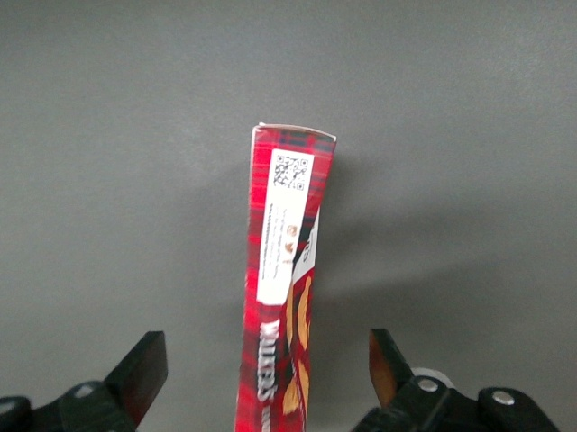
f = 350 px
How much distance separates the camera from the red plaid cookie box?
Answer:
0.154 m.
